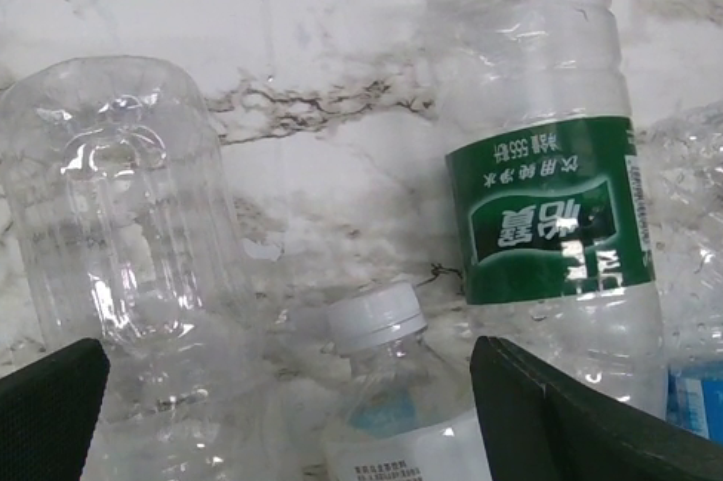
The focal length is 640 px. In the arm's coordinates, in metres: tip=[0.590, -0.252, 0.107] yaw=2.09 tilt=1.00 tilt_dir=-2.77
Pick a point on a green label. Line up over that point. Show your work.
Green label: pixel (545, 181)
Where the gripper would land: (243, 348)
Error right in the image ≈ 0.088 m
Error up in the image ≈ 0.052 m
Image right, in the arm's axes = (cos(yaw), sin(yaw)) = (cos(2.09), sin(2.09)) = (-0.496, 0.868)
Image up, in the arm's axes = (-sin(yaw), cos(yaw)) = (-0.868, -0.496)
Move = error right × image right + error up × image up = 0.088 × (-0.496, 0.868) + 0.052 × (-0.868, -0.496) = (-0.089, 0.051) m
Goal = tip + move = (0.590, -0.252) + (-0.089, 0.051) = (0.501, -0.201) m
Length of the move = √((-0.089)² + 0.051²) = 0.103 m
Lined up to begin with (within 0.02 m)? 0.103 ≥ 0.02, so no
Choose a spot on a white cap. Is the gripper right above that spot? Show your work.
White cap: pixel (380, 315)
Where the gripper would land: (243, 348)
Error right in the image ≈ 0.038 m
Error up in the image ≈ 0.010 m
Image right, in the arm's axes = (cos(yaw), sin(yaw)) = (cos(2.09), sin(2.09)) = (-0.496, 0.868)
Image up, in the arm's axes = (-sin(yaw), cos(yaw)) = (-0.868, -0.496)
Move = error right × image right + error up × image up = 0.038 × (-0.496, 0.868) + 0.010 × (-0.868, -0.496) = (-0.028, 0.028) m
Goal = tip + move = (0.590, -0.252) + (-0.028, 0.028) = (0.562, -0.224) m
Length of the move = √((-0.028)² + 0.028²) = 0.040 m
Lined up (within 0.02 m)? 0.040 ≥ 0.02, so no
